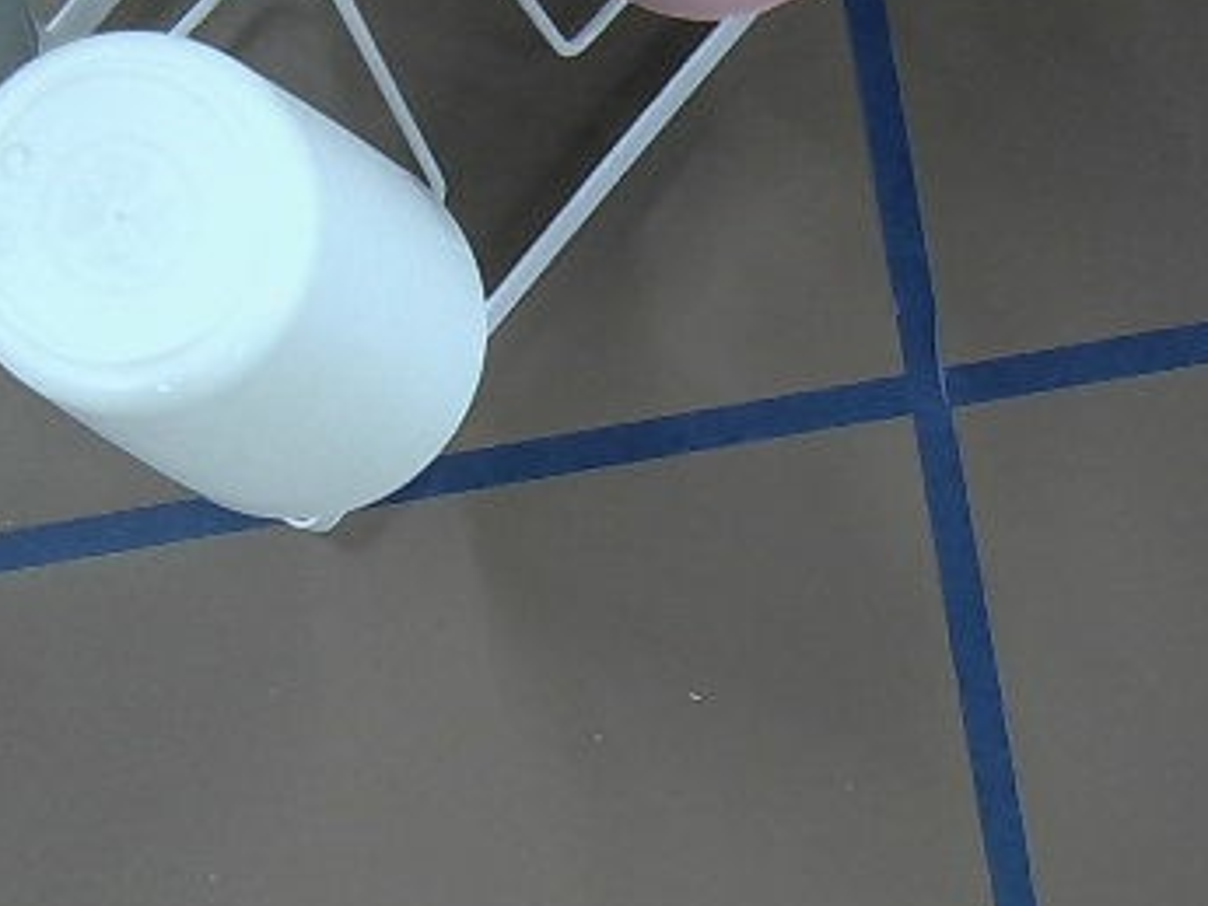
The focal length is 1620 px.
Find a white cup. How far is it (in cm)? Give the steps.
Position in the image: (215, 274)
Endpoints: (105, 440), (322, 114)
Size in the image = sqrt((322 - 105)^2 + (440 - 114)^2) = 392 px
Actual size: about 6.1 cm
Depth = focal length * actual size / size in the image = 1620 * 6.1 / 392 = 25.2 cm
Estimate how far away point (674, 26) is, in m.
0.399
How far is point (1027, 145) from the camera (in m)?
0.394
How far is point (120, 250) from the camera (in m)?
0.238
